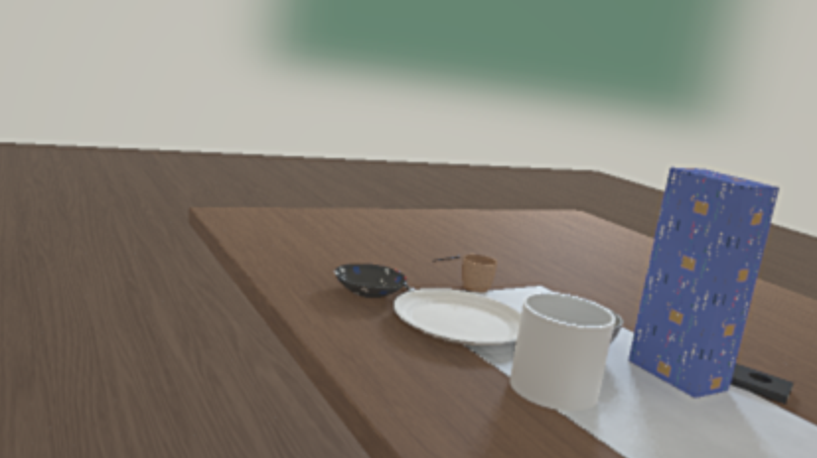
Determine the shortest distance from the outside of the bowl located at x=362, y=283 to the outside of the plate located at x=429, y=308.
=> 0.9 centimetres.
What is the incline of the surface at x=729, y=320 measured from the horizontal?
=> 90 degrees.
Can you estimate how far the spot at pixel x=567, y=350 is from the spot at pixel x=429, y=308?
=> 23.7 centimetres.
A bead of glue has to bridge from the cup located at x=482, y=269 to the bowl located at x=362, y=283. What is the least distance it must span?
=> 9.0 centimetres.
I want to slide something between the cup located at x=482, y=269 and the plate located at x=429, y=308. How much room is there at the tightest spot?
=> 4.4 centimetres.
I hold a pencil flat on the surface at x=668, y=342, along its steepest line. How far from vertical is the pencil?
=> 0 degrees.
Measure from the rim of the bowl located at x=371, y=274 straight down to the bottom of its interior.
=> 1.9 centimetres.
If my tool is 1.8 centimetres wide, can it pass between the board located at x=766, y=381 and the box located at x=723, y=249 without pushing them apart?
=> No.
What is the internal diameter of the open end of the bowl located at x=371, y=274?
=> 8.7 centimetres.
